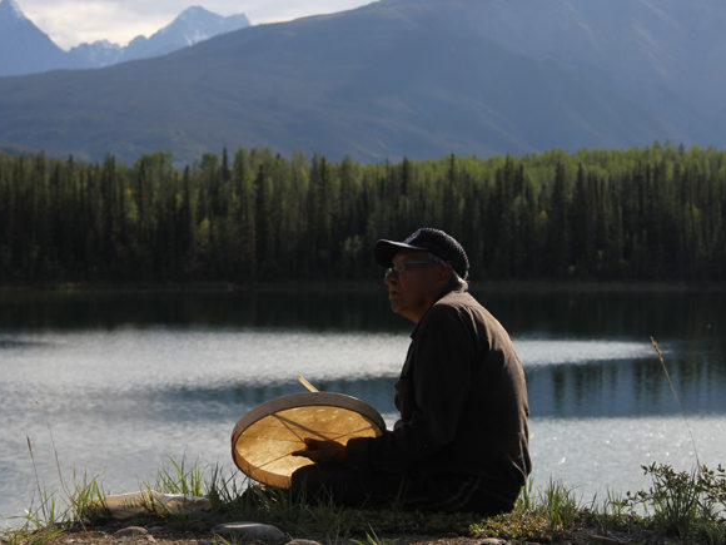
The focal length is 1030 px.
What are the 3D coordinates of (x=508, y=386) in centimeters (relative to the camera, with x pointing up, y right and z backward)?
(-68, 87, -612)

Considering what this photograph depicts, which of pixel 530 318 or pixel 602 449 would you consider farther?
pixel 530 318

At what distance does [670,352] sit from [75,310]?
41.9 m

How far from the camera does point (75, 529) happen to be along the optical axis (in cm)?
663

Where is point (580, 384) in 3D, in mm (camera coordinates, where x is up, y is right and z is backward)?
(-3699, 7210, -33904)

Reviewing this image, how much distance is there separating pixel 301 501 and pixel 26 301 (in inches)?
3030

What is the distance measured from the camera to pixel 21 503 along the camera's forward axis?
16.9 meters

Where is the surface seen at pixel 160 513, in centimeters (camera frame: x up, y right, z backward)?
(-158, -133, -675)

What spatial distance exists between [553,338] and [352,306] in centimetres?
2686

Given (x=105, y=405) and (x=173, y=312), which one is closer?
(x=105, y=405)

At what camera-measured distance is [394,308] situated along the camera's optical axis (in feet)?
21.9

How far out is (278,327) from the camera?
55.9 metres

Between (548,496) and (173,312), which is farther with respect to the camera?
(173,312)

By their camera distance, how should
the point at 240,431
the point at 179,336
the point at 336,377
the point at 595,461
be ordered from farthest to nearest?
1. the point at 179,336
2. the point at 336,377
3. the point at 595,461
4. the point at 240,431

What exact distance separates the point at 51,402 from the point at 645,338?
1186 inches

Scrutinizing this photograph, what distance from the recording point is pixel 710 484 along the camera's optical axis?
25.5 ft

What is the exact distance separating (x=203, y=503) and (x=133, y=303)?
238 ft

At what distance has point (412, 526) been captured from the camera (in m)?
6.20

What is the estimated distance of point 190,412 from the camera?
2770 cm

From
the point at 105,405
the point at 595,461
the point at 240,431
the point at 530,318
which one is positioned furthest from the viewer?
the point at 530,318

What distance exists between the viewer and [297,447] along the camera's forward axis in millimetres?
7009

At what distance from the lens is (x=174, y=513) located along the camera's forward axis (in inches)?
264

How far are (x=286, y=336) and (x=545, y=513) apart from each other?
1736 inches
